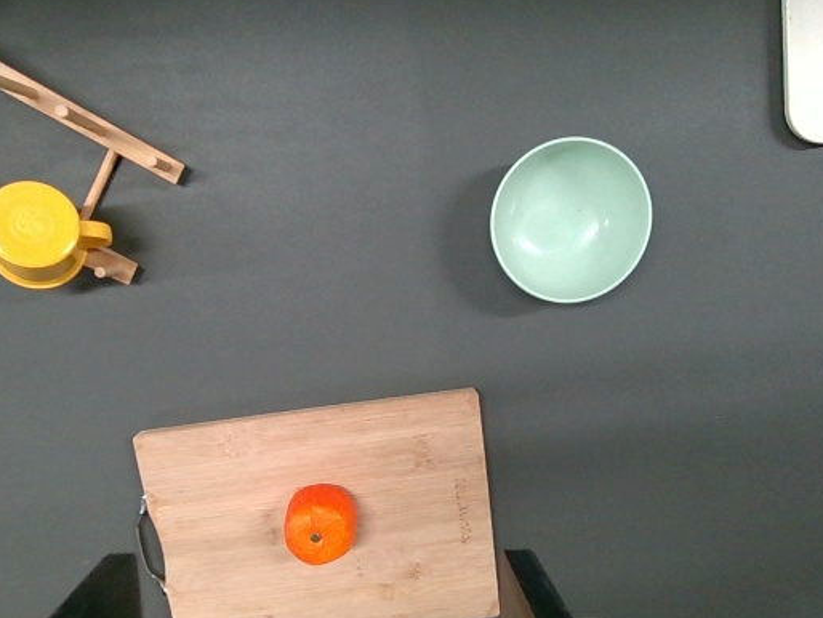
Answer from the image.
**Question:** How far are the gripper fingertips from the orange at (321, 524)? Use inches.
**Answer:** 15.5 inches

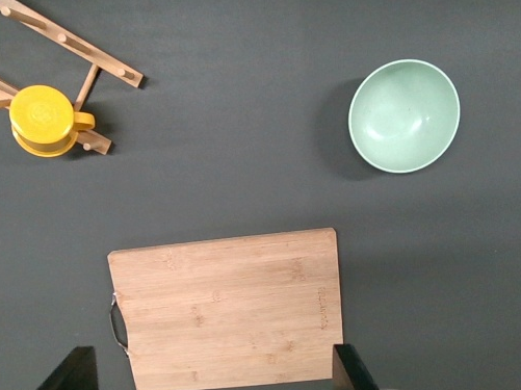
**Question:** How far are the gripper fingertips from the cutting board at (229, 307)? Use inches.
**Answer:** 17.3 inches

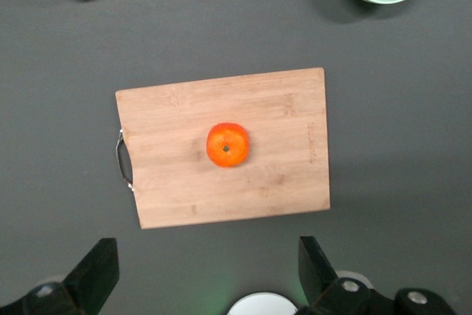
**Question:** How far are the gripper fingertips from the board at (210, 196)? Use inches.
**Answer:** 14.3 inches

